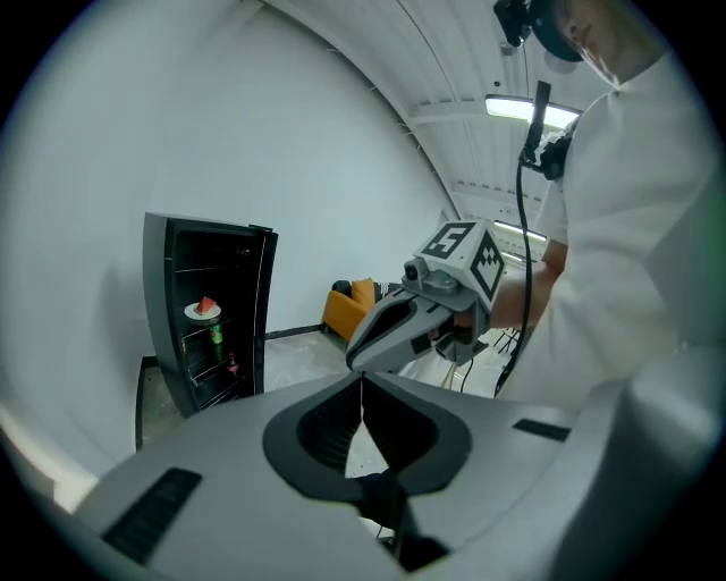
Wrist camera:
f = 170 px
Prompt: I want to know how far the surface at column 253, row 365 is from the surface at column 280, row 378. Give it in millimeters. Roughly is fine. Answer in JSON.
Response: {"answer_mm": 489}

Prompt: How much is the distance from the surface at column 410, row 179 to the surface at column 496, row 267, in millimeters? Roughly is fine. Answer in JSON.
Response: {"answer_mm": 2429}

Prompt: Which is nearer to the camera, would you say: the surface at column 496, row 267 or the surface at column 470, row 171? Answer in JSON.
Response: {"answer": "surface at column 496, row 267"}

